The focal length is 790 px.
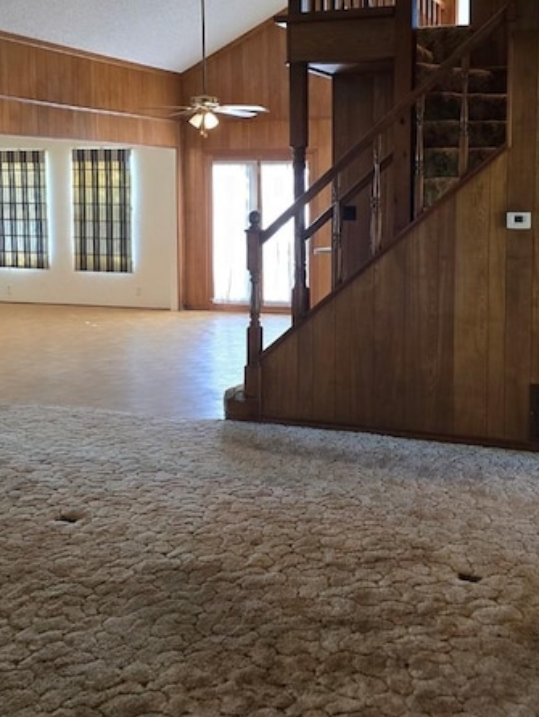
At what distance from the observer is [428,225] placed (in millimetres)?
4621

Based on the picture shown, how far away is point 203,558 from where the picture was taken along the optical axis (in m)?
3.50

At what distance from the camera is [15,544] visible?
3.75m

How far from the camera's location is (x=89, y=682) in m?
2.75

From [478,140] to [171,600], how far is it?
11.0ft

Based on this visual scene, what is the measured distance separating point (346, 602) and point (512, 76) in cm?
300

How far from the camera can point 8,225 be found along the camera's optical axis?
39.2 feet

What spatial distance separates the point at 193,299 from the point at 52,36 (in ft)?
13.6

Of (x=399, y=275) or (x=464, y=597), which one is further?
(x=399, y=275)

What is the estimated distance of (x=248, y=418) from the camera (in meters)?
5.43

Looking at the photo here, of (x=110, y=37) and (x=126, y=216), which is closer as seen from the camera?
(x=110, y=37)

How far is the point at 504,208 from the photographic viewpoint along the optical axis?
4.44 meters

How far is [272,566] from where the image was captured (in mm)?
3398

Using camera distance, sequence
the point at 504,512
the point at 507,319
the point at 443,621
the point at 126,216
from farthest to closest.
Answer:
the point at 126,216, the point at 507,319, the point at 504,512, the point at 443,621

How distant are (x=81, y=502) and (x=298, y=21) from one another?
3140 mm

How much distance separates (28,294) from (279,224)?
7618 millimetres

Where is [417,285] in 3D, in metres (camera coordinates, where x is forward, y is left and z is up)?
(4.73, -0.90, 0.45)

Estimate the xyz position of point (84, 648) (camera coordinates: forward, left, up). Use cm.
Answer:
(293, 62, -96)

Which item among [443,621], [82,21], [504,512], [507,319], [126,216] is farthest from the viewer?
[126,216]

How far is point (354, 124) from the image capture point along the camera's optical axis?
19.0ft

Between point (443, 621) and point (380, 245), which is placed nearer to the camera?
point (443, 621)

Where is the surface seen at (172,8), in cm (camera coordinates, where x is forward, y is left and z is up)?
(824, 107, 382)

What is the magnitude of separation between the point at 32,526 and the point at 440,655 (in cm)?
203
